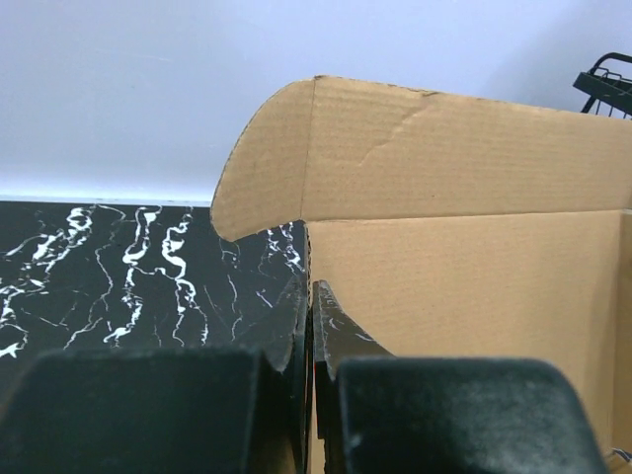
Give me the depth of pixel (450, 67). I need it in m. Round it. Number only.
0.50
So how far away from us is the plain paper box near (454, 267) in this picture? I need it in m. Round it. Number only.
0.21
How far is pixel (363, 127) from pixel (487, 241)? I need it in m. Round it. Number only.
0.10
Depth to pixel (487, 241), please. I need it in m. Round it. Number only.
0.21
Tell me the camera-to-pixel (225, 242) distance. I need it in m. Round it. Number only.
0.47
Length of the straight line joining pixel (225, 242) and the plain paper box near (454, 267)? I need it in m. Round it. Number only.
0.32
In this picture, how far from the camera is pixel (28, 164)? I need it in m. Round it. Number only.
0.45
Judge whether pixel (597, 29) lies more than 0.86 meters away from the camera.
nope
